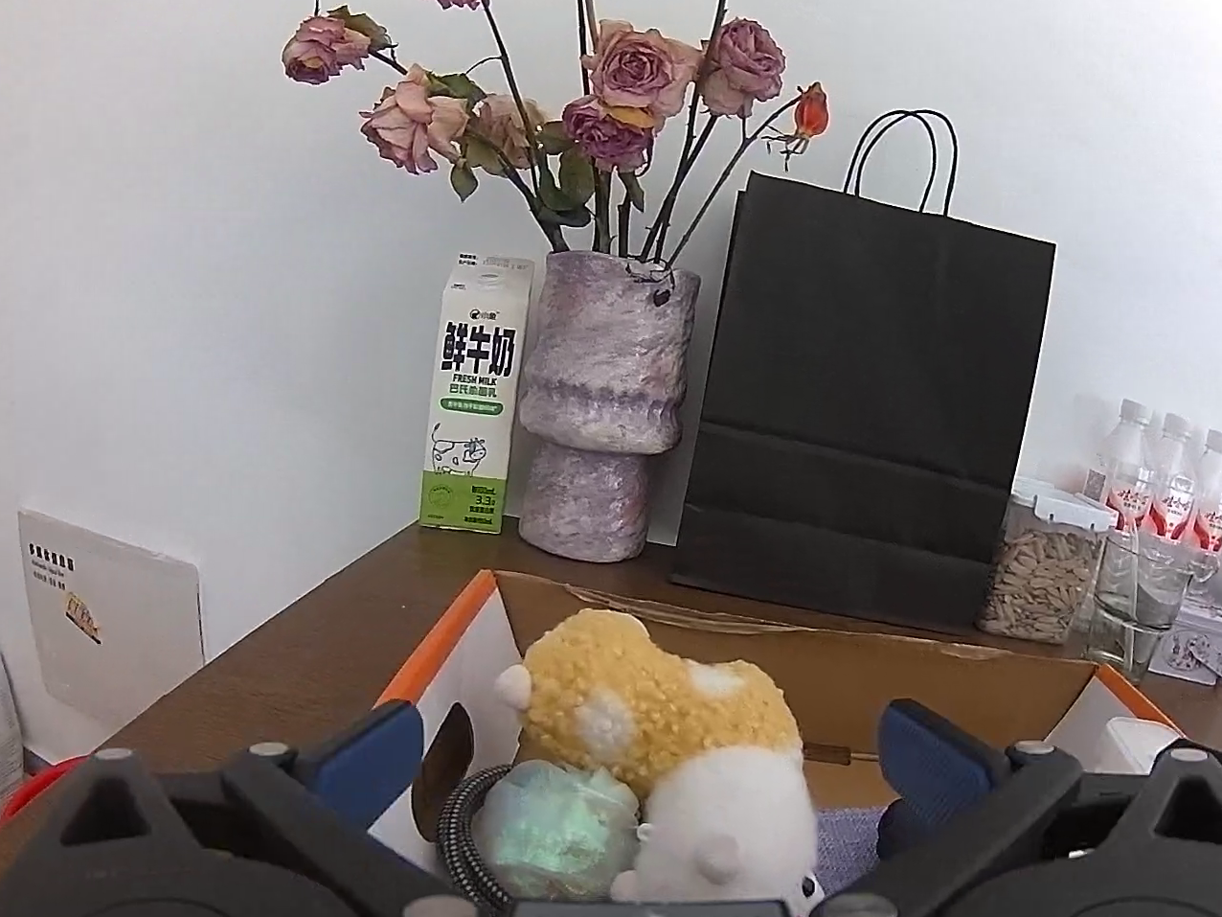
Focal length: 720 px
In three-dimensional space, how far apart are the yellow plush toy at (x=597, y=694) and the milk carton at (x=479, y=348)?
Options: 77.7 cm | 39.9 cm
39.9 cm

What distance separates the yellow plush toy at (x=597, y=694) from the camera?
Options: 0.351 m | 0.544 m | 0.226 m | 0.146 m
0.226 m

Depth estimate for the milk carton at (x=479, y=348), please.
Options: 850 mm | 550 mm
550 mm

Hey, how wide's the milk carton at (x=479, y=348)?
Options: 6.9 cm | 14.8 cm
6.9 cm

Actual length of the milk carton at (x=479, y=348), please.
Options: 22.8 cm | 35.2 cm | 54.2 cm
22.8 cm

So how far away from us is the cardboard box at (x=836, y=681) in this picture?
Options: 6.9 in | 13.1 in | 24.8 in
13.1 in

